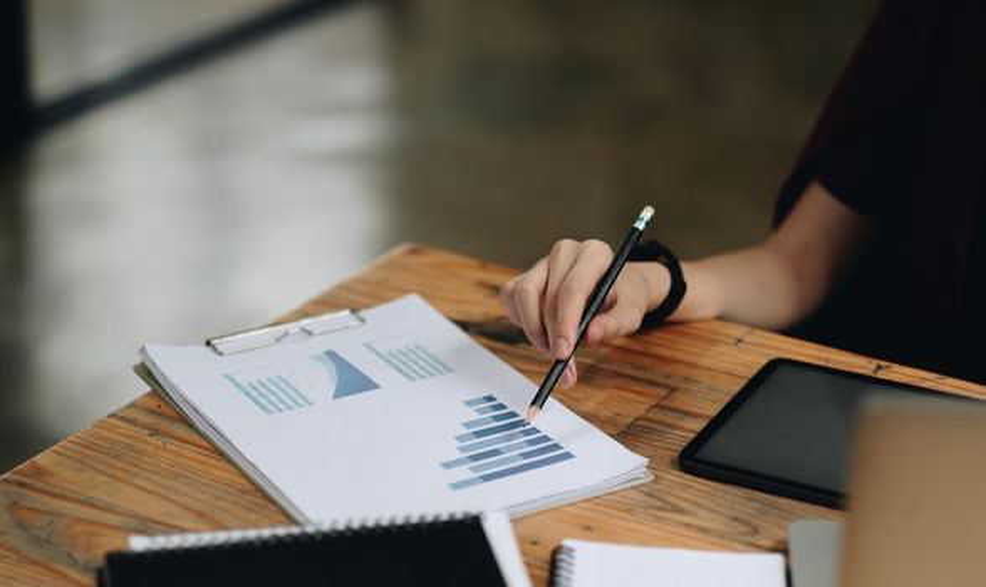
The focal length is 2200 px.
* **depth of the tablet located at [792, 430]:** 1.3 m
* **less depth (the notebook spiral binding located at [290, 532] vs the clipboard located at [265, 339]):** the notebook spiral binding
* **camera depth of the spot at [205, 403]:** 1.3 m
